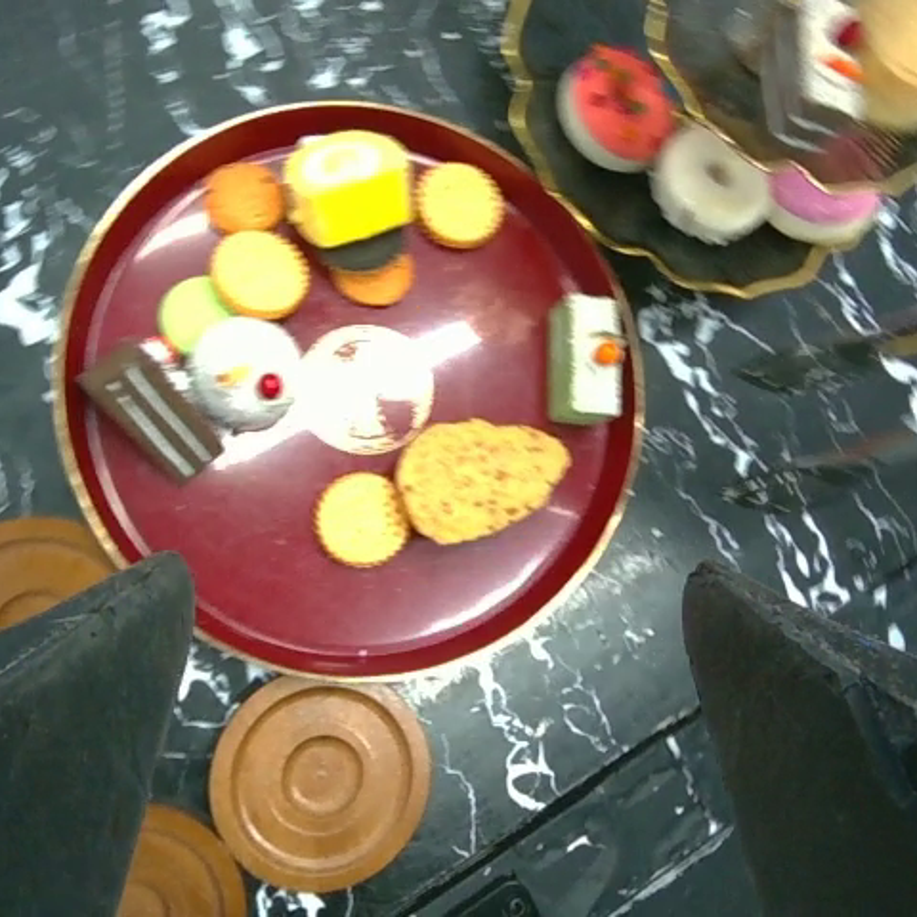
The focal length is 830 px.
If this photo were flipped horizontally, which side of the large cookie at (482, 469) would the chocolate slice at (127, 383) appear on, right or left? Right.
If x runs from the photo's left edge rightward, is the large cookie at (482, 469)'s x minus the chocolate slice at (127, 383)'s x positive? Yes.
